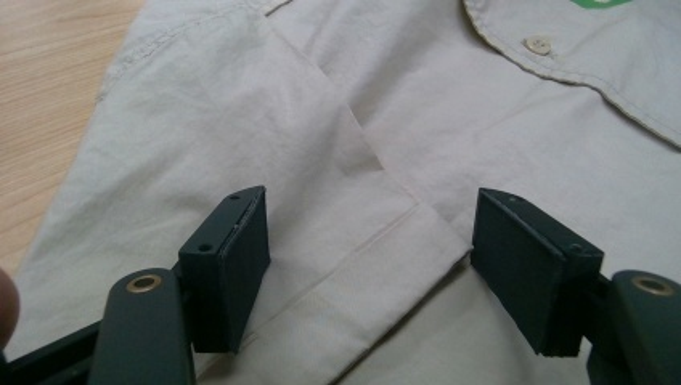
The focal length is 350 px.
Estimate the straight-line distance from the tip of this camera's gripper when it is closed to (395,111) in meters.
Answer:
0.039

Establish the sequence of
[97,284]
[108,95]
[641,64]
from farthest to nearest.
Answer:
[641,64], [108,95], [97,284]

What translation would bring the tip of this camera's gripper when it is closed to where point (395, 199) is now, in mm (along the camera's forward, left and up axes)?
(-13, -6, 5)

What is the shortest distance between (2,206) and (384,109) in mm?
133

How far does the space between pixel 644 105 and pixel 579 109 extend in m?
0.025

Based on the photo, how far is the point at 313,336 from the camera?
0.262ft

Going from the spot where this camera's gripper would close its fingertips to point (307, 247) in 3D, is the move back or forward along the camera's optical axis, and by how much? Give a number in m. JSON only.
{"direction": "back", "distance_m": 0.021}

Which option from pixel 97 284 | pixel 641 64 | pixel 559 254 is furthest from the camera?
pixel 641 64

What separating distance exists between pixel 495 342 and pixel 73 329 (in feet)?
0.327

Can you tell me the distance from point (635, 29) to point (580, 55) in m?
0.036

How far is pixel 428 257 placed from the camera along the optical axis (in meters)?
0.090

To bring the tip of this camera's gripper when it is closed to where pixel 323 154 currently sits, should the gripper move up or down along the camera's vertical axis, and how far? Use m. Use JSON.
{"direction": "up", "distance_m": 0.019}

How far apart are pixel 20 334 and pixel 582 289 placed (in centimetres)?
12.2

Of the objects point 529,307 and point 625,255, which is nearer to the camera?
point 529,307

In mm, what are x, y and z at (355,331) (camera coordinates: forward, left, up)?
(80, -3, -32)

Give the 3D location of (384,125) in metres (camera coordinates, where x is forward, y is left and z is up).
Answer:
(0.120, -0.015, 0.023)

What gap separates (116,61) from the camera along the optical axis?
0.134 meters

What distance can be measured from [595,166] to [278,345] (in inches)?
4.31

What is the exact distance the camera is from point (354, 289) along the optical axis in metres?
0.086

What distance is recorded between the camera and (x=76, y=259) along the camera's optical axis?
0.293ft

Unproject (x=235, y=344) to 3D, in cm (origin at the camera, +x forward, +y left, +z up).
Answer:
(6.9, 2.1, -3.0)

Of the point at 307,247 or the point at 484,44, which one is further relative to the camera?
the point at 484,44

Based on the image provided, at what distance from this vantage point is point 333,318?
0.082 metres

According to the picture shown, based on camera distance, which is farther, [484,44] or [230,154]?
[484,44]

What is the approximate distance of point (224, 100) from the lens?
0.373ft

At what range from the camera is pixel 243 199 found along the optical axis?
0.084 meters

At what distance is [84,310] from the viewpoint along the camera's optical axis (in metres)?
0.084
